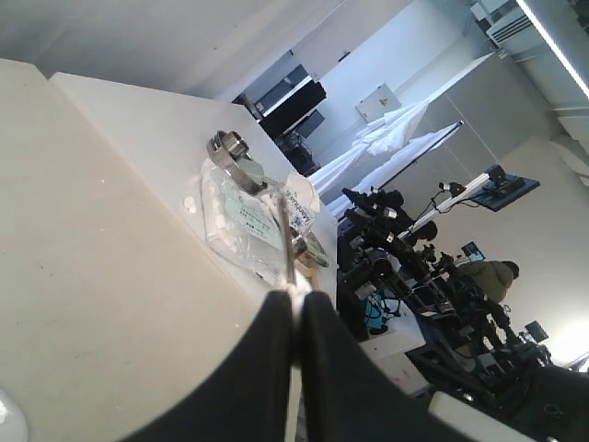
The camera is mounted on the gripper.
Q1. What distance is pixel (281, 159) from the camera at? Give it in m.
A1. 2.1

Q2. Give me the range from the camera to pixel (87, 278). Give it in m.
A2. 0.5

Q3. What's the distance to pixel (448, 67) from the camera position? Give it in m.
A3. 5.3

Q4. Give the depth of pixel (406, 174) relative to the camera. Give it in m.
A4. 4.4

